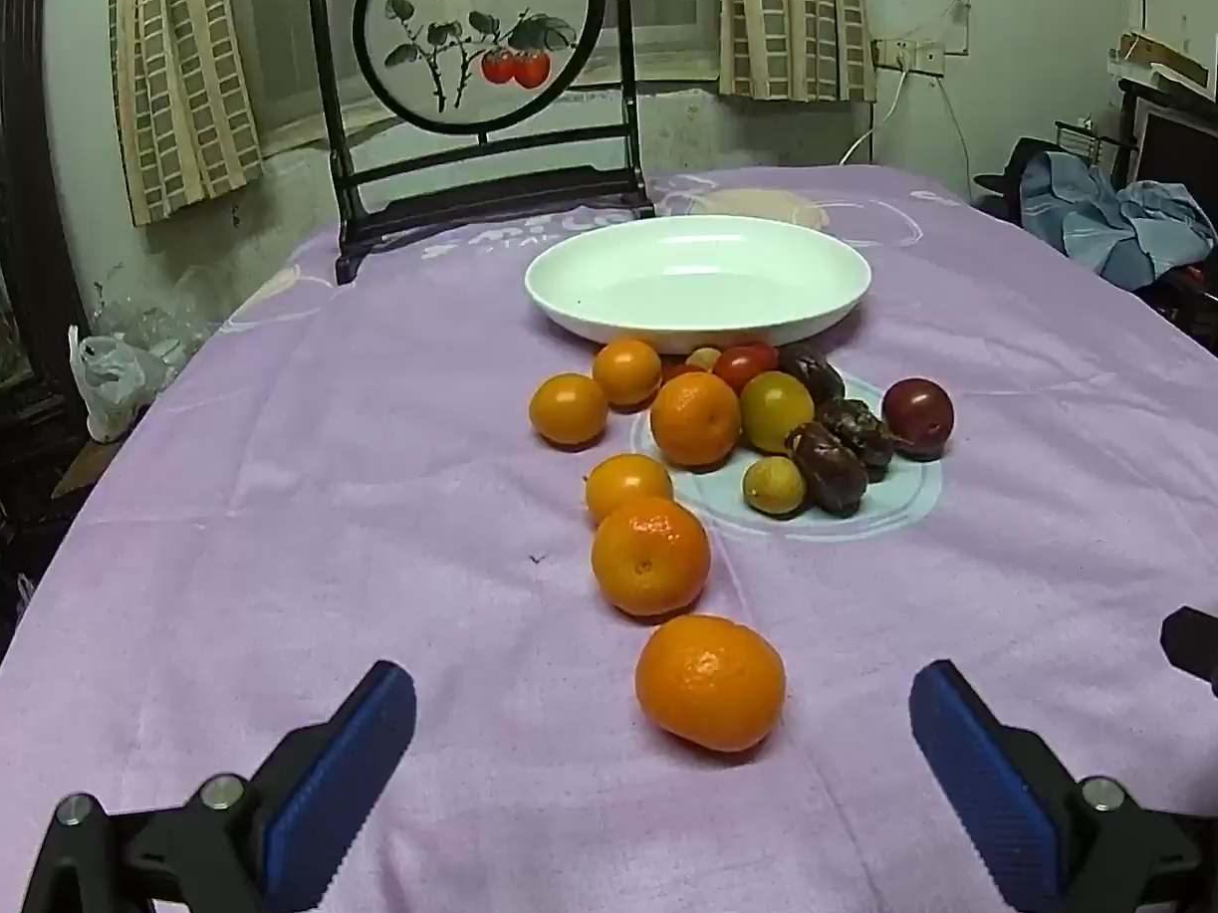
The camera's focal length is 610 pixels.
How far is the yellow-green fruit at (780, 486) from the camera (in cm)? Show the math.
Real size ≈ 2.7 cm
Edge pixels: (743, 486), (805, 486)
Apparent size = 805 − 743 = 62 px
Distance from the camera = focal length × real size ÷ apparent size = 610 × 2.7 ÷ 62 = 26.6 cm
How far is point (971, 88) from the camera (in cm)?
114.4
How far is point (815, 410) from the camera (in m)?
0.288
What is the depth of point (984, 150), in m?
1.243
